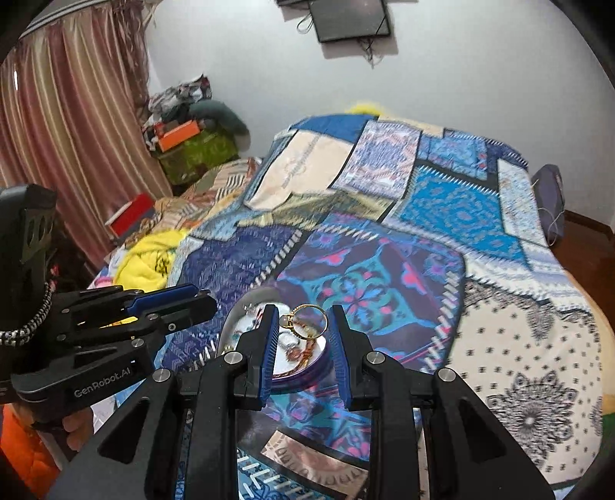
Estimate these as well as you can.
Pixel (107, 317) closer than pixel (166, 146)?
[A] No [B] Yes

B

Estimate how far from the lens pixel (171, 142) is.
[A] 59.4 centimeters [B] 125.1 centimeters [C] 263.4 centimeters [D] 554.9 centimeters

B

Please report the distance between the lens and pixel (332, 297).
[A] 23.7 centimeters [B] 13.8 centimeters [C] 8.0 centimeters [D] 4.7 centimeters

A

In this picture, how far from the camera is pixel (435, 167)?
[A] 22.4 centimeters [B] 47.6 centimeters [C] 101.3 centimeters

B

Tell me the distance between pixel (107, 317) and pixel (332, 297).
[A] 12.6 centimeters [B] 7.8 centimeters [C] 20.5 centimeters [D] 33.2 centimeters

C

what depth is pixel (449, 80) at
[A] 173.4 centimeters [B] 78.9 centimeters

B

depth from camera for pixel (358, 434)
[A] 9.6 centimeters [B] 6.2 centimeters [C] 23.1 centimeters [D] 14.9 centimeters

D

